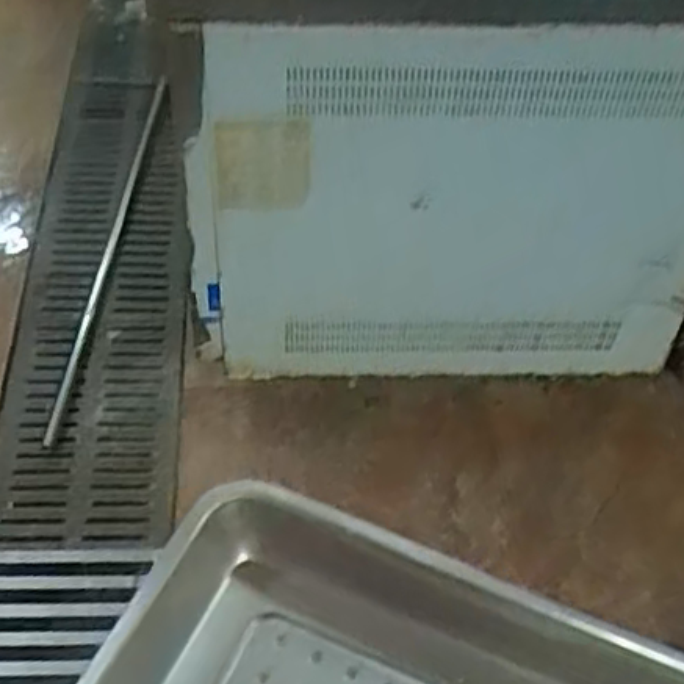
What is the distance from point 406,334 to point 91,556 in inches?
24.37

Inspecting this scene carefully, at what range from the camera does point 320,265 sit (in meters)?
1.493

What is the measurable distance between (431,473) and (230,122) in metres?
0.728

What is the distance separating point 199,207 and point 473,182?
38.3 centimetres

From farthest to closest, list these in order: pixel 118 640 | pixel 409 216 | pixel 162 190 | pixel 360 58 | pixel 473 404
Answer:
pixel 162 190, pixel 473 404, pixel 409 216, pixel 360 58, pixel 118 640

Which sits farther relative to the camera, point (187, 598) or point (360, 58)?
point (360, 58)

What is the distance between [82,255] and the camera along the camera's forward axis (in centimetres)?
205.4

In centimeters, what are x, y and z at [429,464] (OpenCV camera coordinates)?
(15.4, 21.5, 175.8)

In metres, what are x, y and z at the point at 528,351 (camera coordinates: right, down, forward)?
(0.309, 0.016, 1.666)

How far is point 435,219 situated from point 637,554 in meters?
0.671

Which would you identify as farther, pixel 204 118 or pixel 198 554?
pixel 204 118

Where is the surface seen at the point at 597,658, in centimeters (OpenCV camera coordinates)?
(14.7, 18.2, 57.3)

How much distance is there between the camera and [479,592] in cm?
59.0

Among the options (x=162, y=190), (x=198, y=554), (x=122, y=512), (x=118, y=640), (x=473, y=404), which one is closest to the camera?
(x=118, y=640)

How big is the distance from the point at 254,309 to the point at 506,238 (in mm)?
398

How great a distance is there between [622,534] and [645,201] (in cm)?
57.6

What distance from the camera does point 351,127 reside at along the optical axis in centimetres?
130.3

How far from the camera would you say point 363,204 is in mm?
1408

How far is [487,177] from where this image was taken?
4.557 ft

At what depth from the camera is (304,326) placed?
158.8 cm

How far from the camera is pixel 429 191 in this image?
1397 millimetres

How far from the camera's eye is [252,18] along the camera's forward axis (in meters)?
1.169

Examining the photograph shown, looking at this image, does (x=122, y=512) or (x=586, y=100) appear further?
(x=122, y=512)
